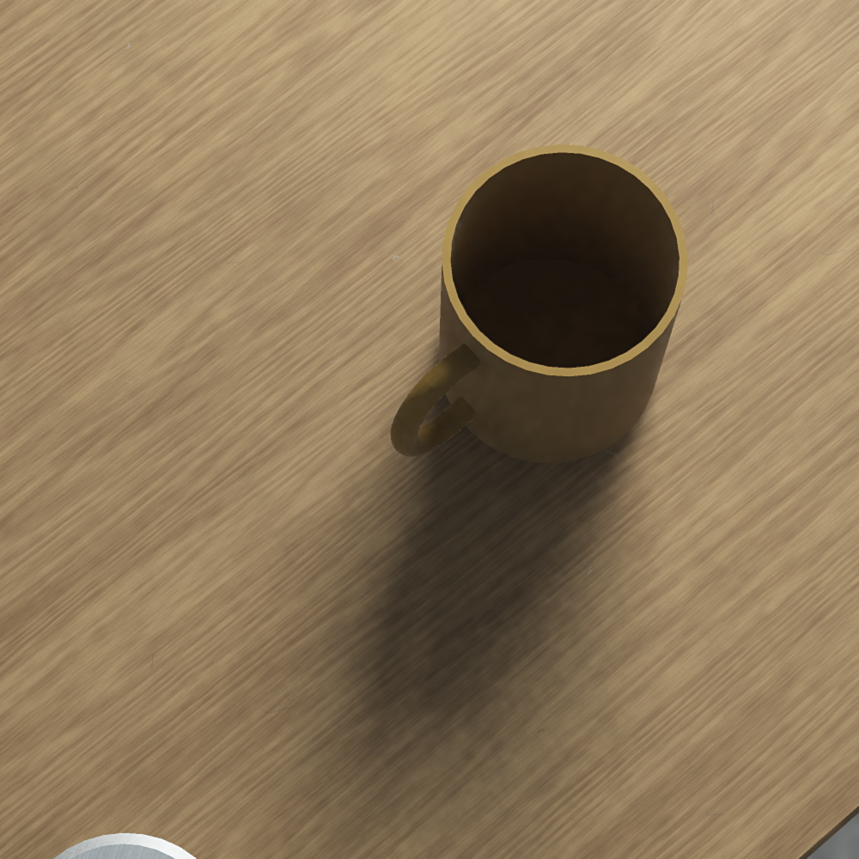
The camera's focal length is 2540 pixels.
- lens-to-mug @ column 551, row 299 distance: 0.998 m.
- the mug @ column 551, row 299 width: 0.085 m.
